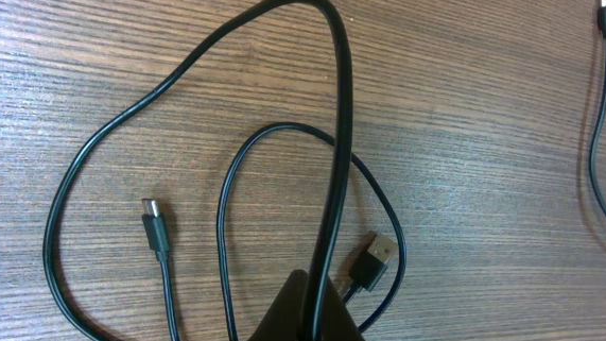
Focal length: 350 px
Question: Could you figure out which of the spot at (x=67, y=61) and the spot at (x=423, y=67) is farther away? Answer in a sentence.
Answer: Between the spot at (x=423, y=67) and the spot at (x=67, y=61), the one that lies farther from the camera is the spot at (x=423, y=67).

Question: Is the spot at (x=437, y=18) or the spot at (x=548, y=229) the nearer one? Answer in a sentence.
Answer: Measured from the camera, the closer of the spot at (x=437, y=18) and the spot at (x=548, y=229) is the spot at (x=437, y=18).

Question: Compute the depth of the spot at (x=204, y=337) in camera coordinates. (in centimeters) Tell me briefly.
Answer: The scene depth at the spot at (x=204, y=337) is 16.3cm.

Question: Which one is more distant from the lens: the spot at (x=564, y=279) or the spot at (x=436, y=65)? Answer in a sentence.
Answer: Of the pair the spot at (x=564, y=279) and the spot at (x=436, y=65), the one farther out is the spot at (x=564, y=279).

